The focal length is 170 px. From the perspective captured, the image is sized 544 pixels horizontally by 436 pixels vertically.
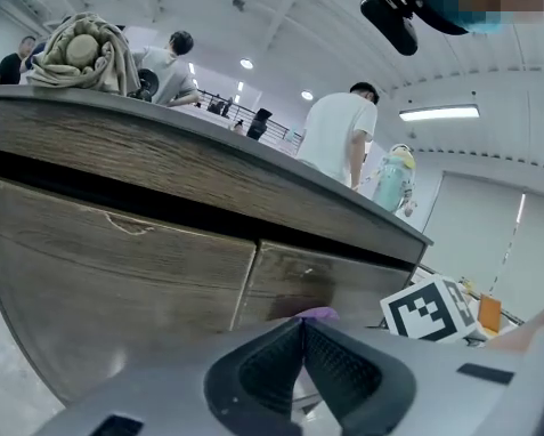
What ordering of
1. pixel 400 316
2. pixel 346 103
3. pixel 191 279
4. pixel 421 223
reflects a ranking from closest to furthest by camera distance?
pixel 400 316, pixel 191 279, pixel 346 103, pixel 421 223

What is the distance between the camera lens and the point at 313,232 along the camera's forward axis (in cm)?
19.4

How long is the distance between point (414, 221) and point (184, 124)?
420.0 cm

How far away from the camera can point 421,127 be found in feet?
7.476

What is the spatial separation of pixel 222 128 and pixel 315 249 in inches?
6.63

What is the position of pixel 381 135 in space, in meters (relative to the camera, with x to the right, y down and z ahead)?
(2.307, -1.863, 3.134)

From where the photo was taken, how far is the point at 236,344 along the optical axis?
2.84 inches

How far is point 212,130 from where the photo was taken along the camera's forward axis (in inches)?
5.18

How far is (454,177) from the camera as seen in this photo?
2.339 m

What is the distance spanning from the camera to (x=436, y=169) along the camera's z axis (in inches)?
104.25

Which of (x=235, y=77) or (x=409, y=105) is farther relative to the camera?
(x=235, y=77)

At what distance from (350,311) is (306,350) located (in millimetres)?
240

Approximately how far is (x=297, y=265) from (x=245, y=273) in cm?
6.4

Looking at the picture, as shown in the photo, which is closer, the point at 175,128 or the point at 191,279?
the point at 175,128

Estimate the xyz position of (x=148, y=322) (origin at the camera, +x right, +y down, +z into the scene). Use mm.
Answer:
(-150, 118, 164)

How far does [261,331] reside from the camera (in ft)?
0.276

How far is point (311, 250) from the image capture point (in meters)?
0.210

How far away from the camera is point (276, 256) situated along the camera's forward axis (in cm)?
19.5

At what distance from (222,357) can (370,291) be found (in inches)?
12.16

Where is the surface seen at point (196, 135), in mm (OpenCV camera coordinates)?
(-63, -68, 134)

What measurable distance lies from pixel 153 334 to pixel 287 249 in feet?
0.662

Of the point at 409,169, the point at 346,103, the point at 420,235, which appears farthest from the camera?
the point at 346,103

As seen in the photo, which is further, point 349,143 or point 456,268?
point 456,268
